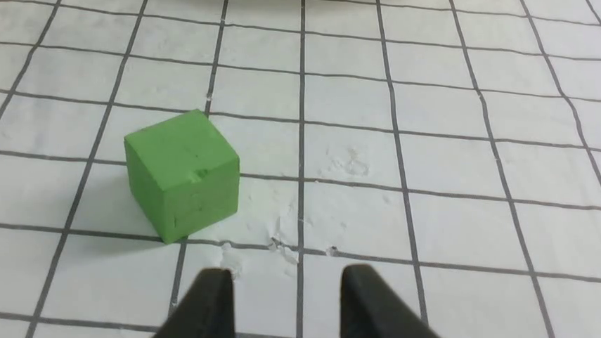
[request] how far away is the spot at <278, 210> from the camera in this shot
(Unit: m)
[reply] Somewhere near 0.281 metres.
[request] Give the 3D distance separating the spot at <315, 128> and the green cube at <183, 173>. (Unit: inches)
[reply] It's about 3.9 inches.
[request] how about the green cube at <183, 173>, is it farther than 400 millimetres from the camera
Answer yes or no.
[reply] No.
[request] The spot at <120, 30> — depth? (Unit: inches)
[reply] Approximately 14.2 inches.
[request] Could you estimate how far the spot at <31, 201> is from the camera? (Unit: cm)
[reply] Its depth is about 26.7 centimetres.
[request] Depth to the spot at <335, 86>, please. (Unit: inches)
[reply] I'd estimate 13.7 inches.
